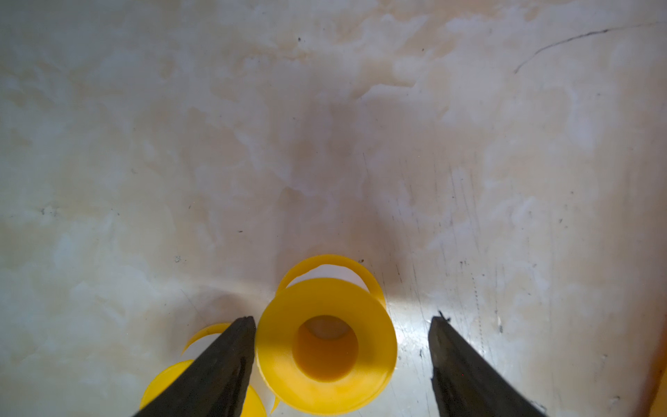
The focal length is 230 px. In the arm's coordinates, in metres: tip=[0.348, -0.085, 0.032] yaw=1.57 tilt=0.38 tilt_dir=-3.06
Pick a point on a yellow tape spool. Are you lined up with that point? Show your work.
Yellow tape spool: at (327, 375)
Where the gripper would land: (337, 305)
Gap right in the image ≈ -0.003 m
Gap up in the image ≈ -0.017 m
Image right, in the arm's axes = (cos(yaw), sin(yaw)) = (cos(1.57), sin(1.57)) = (0.001, 1.000)
Image up, in the arm's axes = (-sin(yaw), cos(yaw)) = (-1.000, 0.001)
Move = gap right · image right + gap up · image up = -0.003 · (0.001, 1.000) + (-0.017) · (-1.000, 0.001) = (0.017, -0.003) m
Goal = tip + move = (0.348, -0.085) + (0.017, -0.003) = (0.365, -0.088) m
Distance to move = √(0.017² + (-0.003)²) = 0.017 m
Lined up (within 0.02 m)? 0.017 < 0.02, so yes
